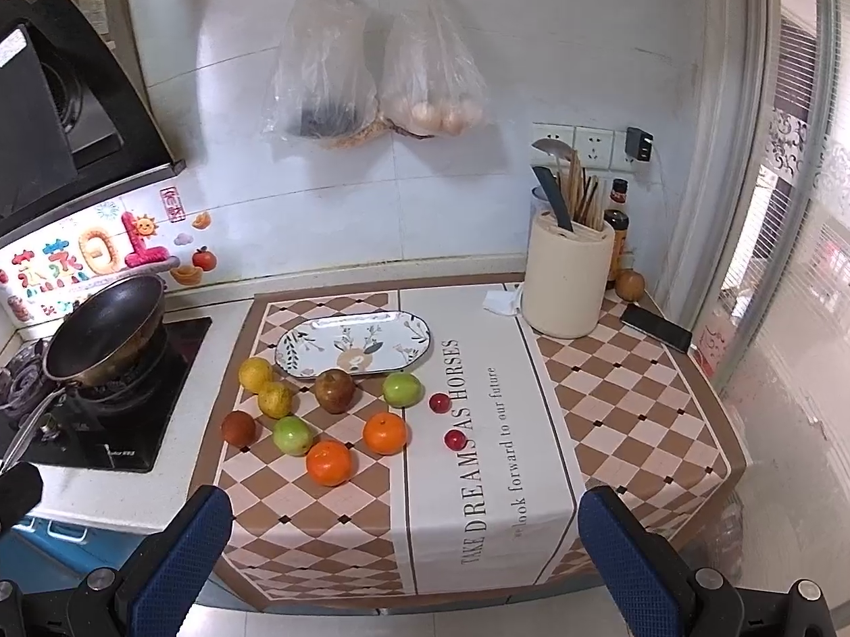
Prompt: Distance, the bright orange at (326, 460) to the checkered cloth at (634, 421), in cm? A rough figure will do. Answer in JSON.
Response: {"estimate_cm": 48}

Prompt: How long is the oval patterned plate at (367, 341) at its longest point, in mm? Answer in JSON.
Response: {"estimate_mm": 286}

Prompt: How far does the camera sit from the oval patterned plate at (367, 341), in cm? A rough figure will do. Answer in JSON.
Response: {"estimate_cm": 77}

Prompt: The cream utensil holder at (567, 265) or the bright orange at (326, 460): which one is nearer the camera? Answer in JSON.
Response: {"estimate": "bright orange"}

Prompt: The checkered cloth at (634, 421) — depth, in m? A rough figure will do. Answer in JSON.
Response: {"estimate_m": 0.60}

